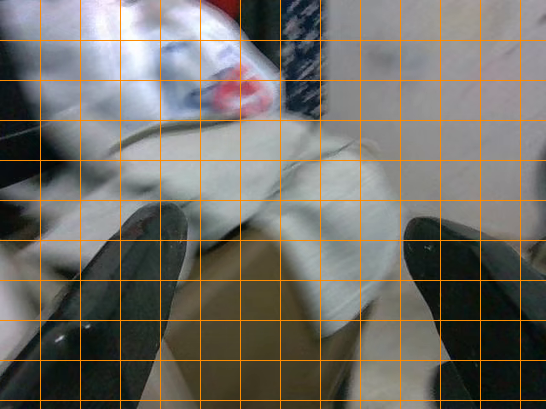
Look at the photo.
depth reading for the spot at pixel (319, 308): 301 mm
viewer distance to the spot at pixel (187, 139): 243 mm
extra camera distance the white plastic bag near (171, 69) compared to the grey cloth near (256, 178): 57 mm
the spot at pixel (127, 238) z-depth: 75 mm
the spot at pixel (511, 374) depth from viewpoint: 62 mm
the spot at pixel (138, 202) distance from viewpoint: 201 mm
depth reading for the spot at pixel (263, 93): 409 mm
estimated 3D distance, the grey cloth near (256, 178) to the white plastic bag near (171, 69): 147 mm
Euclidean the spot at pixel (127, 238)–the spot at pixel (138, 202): 135 mm
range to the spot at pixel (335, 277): 316 mm
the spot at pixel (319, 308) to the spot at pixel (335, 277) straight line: 32 mm
